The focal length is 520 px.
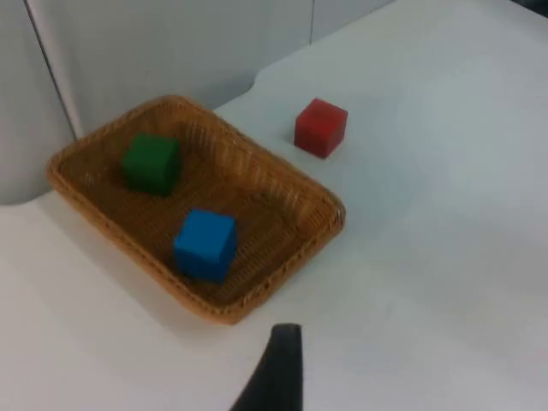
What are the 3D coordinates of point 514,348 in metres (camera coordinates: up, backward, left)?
(-0.132, -0.522, -0.233)

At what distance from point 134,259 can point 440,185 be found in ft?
1.261

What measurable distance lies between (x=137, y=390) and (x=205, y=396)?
63 millimetres

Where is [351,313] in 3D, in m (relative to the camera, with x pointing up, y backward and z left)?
(-0.102, -0.541, -0.076)

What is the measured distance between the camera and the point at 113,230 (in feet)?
1.700

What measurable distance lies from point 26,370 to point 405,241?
1.349ft

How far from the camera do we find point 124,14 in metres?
0.586

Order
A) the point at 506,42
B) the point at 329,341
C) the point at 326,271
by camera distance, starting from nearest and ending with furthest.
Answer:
1. the point at 329,341
2. the point at 326,271
3. the point at 506,42

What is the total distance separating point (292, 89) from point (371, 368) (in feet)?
1.426

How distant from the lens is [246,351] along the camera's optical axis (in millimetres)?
510

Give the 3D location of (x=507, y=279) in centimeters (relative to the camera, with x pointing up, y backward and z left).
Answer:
(-7.0, -57.4, -24.9)

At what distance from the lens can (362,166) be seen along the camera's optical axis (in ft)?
2.224

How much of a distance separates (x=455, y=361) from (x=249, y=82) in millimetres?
497

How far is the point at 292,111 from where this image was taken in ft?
2.437

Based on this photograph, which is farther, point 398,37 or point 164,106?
point 398,37

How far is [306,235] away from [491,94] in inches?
15.80

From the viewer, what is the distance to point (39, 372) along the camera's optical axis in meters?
0.490

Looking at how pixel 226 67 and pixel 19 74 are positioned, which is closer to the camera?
pixel 19 74

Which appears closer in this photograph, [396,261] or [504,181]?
[396,261]

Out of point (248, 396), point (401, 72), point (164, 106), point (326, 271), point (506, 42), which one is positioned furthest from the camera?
point (506, 42)

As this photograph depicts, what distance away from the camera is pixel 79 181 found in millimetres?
599

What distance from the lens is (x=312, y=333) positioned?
1.720 ft

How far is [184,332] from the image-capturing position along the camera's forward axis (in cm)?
52.1
